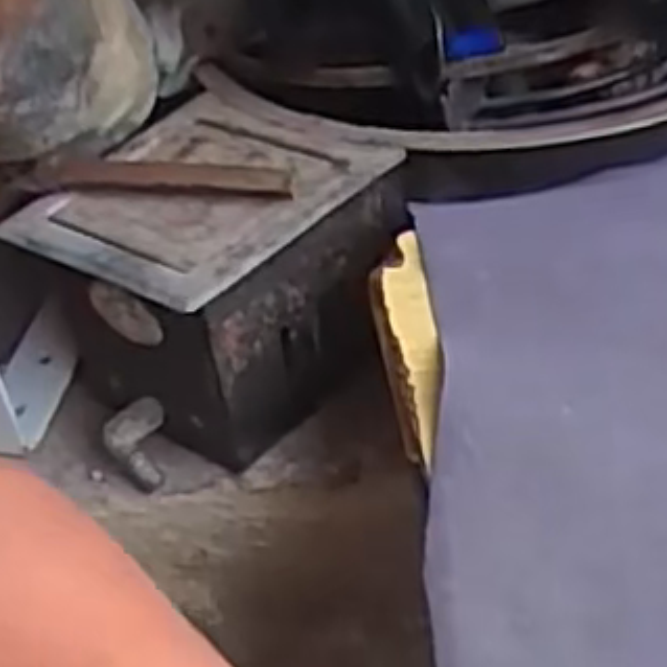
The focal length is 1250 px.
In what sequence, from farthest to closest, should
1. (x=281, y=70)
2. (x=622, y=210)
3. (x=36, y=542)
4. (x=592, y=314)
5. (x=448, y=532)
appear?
(x=281, y=70) > (x=622, y=210) > (x=592, y=314) > (x=448, y=532) > (x=36, y=542)

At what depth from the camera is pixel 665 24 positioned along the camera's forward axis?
65.2 centimetres

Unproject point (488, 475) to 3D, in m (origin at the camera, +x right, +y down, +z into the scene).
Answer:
(0.053, 0.049, 0.431)

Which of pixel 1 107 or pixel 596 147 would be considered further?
pixel 596 147

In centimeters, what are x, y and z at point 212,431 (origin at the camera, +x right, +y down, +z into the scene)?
(-5.6, 4.6, 57.6)

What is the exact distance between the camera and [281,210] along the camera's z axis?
54.4 cm

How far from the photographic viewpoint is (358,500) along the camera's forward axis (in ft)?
1.934

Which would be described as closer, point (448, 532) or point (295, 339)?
point (448, 532)

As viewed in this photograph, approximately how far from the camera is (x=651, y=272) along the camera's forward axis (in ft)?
1.693

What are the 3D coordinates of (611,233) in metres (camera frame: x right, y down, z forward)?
(0.117, -0.042, 0.540)

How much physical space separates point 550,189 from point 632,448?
0.190 m

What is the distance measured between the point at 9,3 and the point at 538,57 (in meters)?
0.263

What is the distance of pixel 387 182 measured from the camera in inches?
23.37

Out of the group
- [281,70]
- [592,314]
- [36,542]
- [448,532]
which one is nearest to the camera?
[36,542]

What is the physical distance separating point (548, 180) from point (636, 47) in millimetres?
107

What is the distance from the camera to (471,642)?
380 millimetres

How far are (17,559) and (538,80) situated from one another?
1.351 feet

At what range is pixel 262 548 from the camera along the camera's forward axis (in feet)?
1.970

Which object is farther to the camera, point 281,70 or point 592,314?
point 281,70

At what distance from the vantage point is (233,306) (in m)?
0.539

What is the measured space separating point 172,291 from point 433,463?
0.461 ft

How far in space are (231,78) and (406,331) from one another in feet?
0.710

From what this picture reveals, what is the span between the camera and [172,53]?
2.199ft
